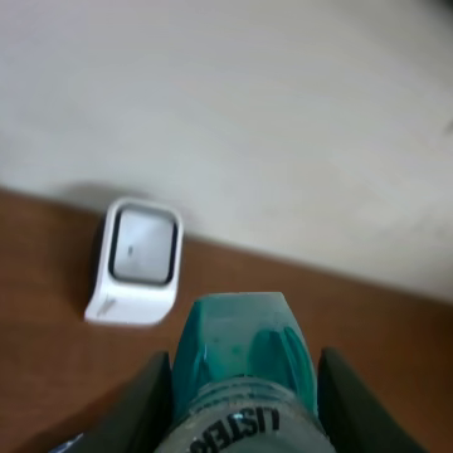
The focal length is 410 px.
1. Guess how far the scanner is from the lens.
Around 435 millimeters
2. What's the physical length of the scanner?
Around 140 millimeters
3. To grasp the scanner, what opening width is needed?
Around 89 millimeters
